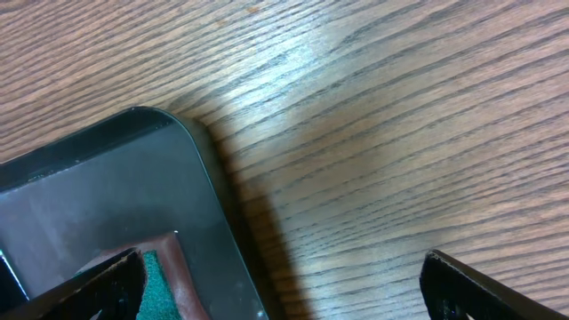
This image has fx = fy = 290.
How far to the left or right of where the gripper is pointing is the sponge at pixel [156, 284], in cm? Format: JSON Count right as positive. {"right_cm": -7.0}
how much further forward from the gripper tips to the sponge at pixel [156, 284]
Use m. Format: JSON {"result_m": 0.044}
